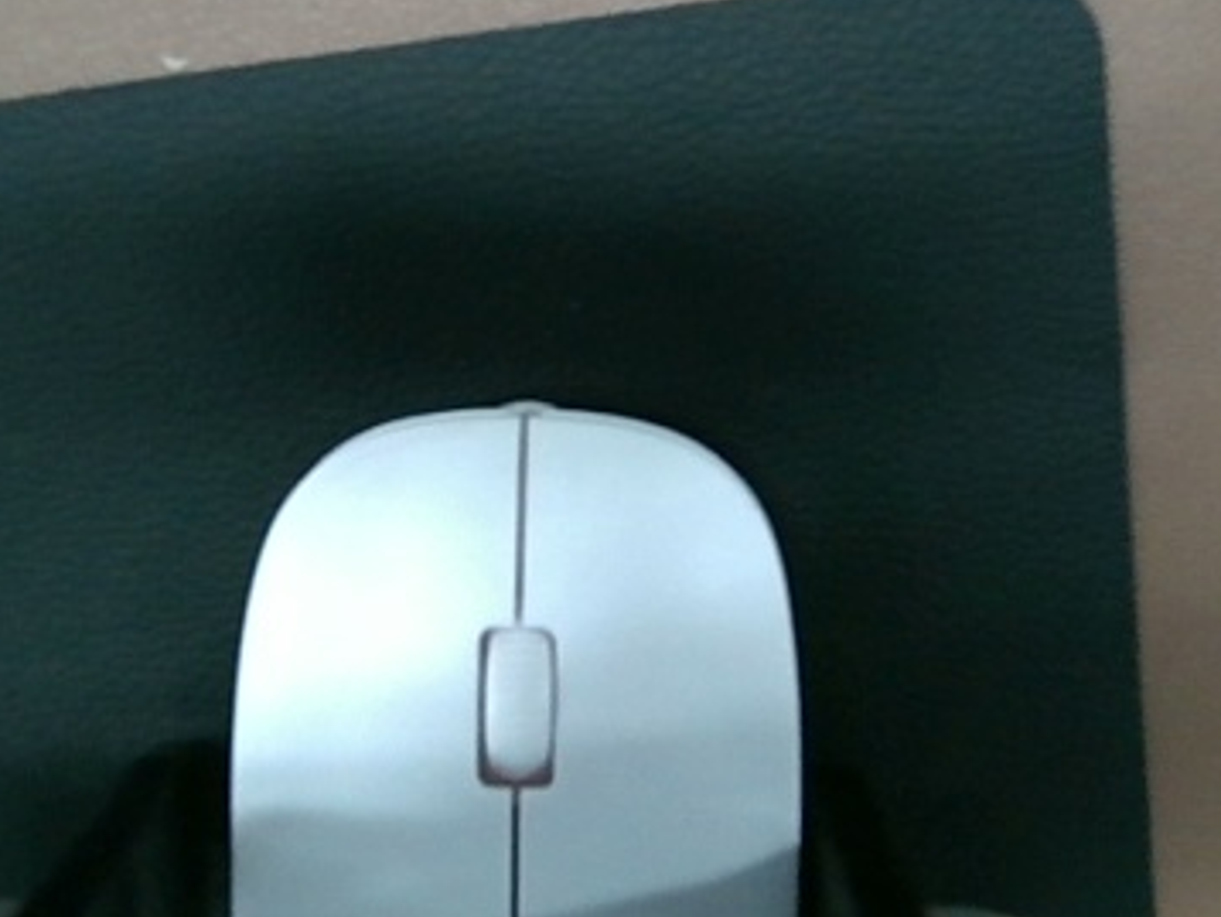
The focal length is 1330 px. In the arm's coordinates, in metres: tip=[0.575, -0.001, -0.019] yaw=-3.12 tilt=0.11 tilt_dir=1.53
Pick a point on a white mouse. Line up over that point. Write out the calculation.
White mouse: at (513, 751)
Going straight down, the gripper lands at: (497, 817)
Gap right in the image ≈ 0.005 m
Gap up in the image ≈ 0.027 m
Image right, in the arm's axes = (cos(yaw), sin(yaw)) = (cos(-3.12), sin(-3.12)) = (-1.000, -0.022)
Image up, in the arm's axes = (-sin(yaw), cos(yaw)) = (0.022, -1.000)
Move = gap right · image right + gap up · image up = 0.005 · (-1.000, -0.022) + 0.027 · (0.022, -1.000) = (-0.004, -0.027) m
New position = tip + move = (0.575, -0.001) + (-0.004, -0.027) = (0.571, -0.028) m
Length of the move = √((-0.004)² + (-0.027)²) = 0.027 m
Lined up to begin with (within 0.02 m)? 0.027 ≥ 0.02, so no
